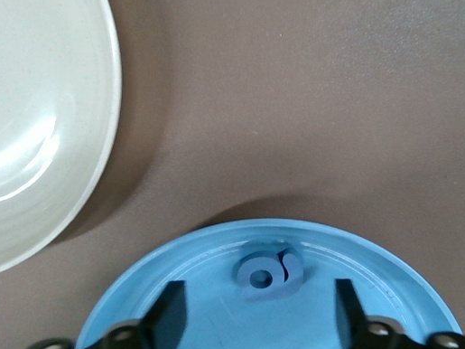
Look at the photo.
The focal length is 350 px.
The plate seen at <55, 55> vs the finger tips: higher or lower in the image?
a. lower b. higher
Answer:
b.
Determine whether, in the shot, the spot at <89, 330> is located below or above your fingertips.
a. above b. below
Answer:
b.
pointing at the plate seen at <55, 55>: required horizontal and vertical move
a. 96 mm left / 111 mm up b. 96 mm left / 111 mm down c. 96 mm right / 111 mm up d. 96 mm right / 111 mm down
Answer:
a.
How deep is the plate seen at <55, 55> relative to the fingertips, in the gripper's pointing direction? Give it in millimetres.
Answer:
13 mm
